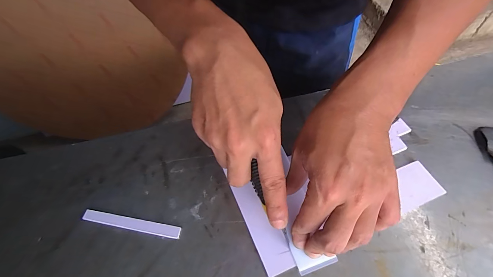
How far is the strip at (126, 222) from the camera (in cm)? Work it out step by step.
Edges: (83, 214), (180, 233)
Real size: about 10.5 cm
Size in the image = sqrt((180 - 83)^2 + (233 - 214)^2) = 99 px
Focal length: about 260 px
Depth = focal length * real size / size in the image = 260 * 10.5 / 99 = 27.6 cm
